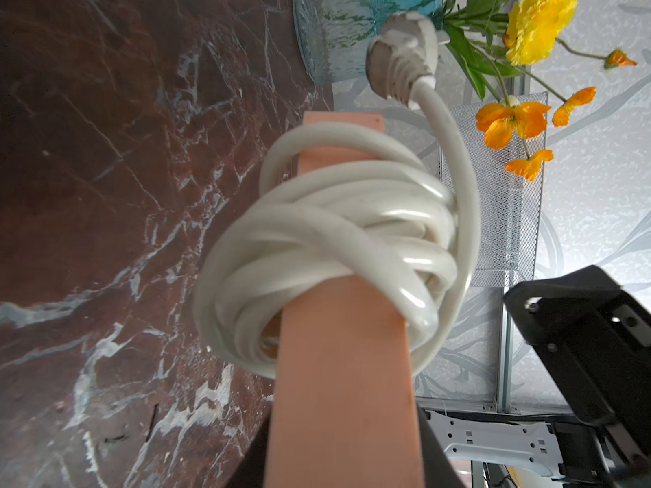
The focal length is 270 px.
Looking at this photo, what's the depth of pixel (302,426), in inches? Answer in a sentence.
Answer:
The z-distance from the camera to pixel (302,426) is 2.1 inches.
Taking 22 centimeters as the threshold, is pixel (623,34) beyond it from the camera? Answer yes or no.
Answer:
Yes.
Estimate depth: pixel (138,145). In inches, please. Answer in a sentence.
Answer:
In camera coordinates, pixel (138,145) has a depth of 6.4 inches.
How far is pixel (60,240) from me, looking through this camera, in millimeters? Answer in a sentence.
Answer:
Pixel (60,240) sits 128 millimeters from the camera.
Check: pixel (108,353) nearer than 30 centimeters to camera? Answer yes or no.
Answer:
Yes.
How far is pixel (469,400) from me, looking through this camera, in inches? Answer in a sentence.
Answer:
Seen from the camera, pixel (469,400) lies at a depth of 30.5 inches.
